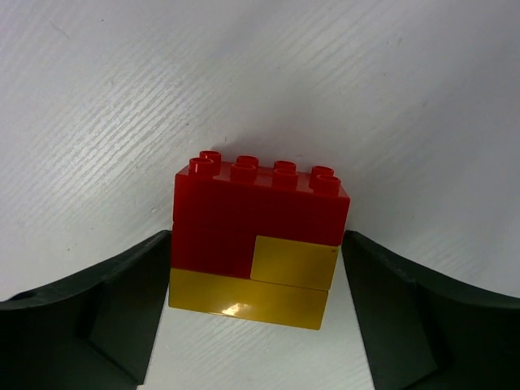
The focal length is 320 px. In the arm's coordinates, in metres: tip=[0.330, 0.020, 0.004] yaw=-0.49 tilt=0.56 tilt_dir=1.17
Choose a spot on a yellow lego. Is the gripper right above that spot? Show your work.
Yellow lego: pixel (196, 292)
Going straight down, the gripper lands at: (257, 238)
Gap right in the picture ≈ -0.023 m
Gap up in the picture ≈ -0.011 m
Picture right, in the arm's axes = (cos(yaw), sin(yaw)) = (cos(-0.49), sin(-0.49)) = (0.882, -0.471)
Picture up, in the arm's axes = (-sin(yaw), cos(yaw)) = (0.471, 0.882)
Move = gap right × picture right + gap up × picture up = -0.023 × (0.882, -0.471) + (-0.011) × (0.471, 0.882) = (-0.025, 0.001) m
New position = tip + move = (0.330, 0.020) + (-0.025, 0.001) = (0.305, 0.021) m
Length of the move = √((-0.025)² + 0.001²) = 0.025 m
Lined up (within 0.02 m)? 0.025 ≥ 0.02, so no
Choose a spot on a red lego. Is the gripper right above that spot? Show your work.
Red lego: pixel (240, 197)
Going straight down, the gripper lands at: (257, 238)
Gap right in the picture ≈ -0.004 m
Gap up in the picture ≈ 0.029 m
Picture right, in the arm's axes = (cos(yaw), sin(yaw)) = (cos(-0.49), sin(-0.49)) = (0.882, -0.471)
Picture up, in the arm's axes = (-sin(yaw), cos(yaw)) = (0.471, 0.882)
Move = gap right × picture right + gap up × picture up = -0.004 × (0.882, -0.471) + 0.029 × (0.471, 0.882) = (0.010, 0.027) m
New position = tip + move = (0.330, 0.020) + (0.010, 0.027) = (0.340, 0.047) m
Length of the move = √(0.010² + 0.027²) = 0.029 m
Lined up (within 0.02 m)? 0.029 ≥ 0.02, so no
